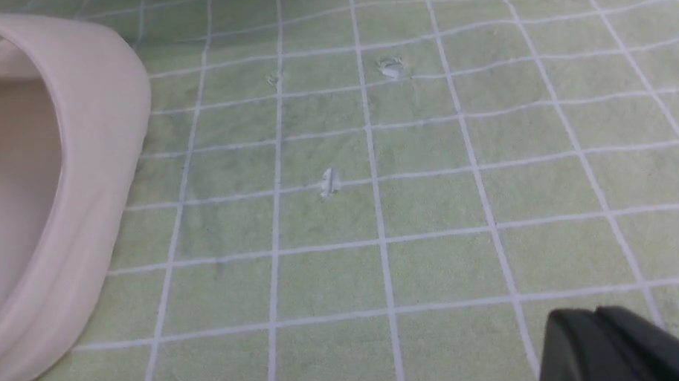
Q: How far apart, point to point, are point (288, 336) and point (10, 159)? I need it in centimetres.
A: 18.5 cm
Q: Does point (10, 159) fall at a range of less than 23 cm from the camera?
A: no
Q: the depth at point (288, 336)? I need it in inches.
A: Approximately 10.6 in.
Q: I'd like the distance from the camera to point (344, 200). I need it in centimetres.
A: That's 32.2 cm.
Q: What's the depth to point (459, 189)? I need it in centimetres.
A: Roughly 31.7 cm from the viewpoint.
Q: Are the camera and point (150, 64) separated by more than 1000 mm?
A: no
